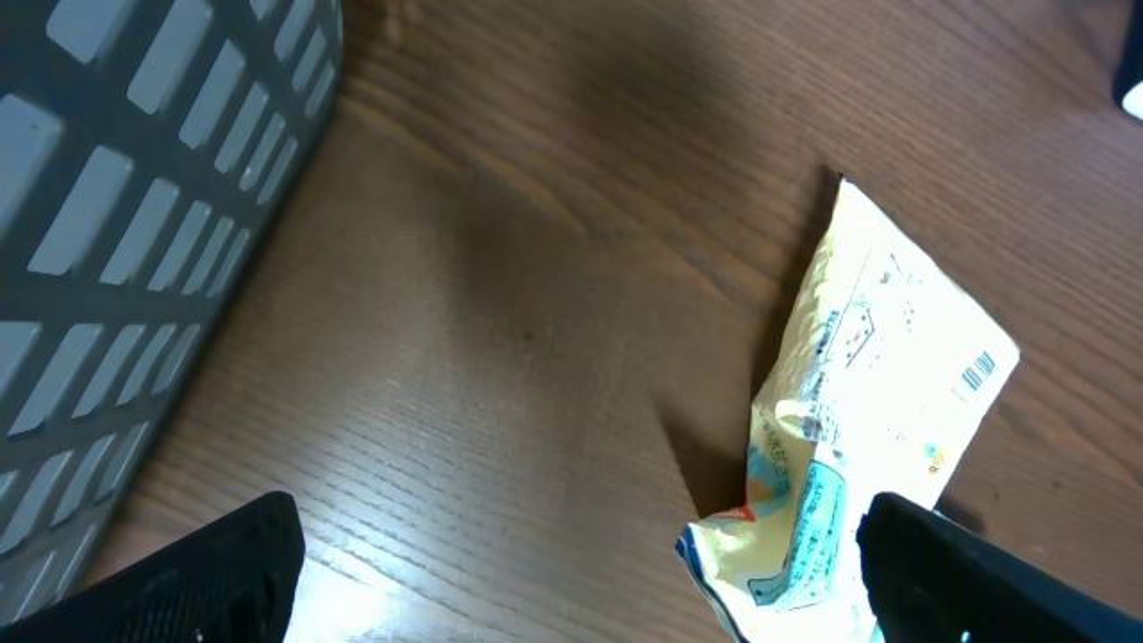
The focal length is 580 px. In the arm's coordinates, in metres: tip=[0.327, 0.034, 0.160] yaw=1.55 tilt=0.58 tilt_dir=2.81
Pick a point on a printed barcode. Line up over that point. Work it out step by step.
Printed barcode: at (977, 372)
Going straight down, the gripper lands at: (498, 430)
Offset right in the picture ~ 0.213 m
Offset up in the picture ~ 0.027 m
Picture right, in the arm's axes = (cos(yaw), sin(yaw)) = (cos(1.55), sin(1.55)) = (0.021, 1.000)
Picture up, in the arm's axes = (-sin(yaw), cos(yaw)) = (-1.000, 0.021)
Move = offset right * picture right + offset up * picture up = 0.213 * (0.021, 1.000) + 0.027 * (-1.000, 0.021) = (-0.023, 0.214) m
Goal = tip + move = (0.327, 0.034) + (-0.023, 0.214) = (0.304, 0.248) m
Distance to move = sqrt((-0.023)**2 + 0.214**2) = 0.215 m
Lined up before moving (within 0.02 m)? 0.215 >= 0.02, so no
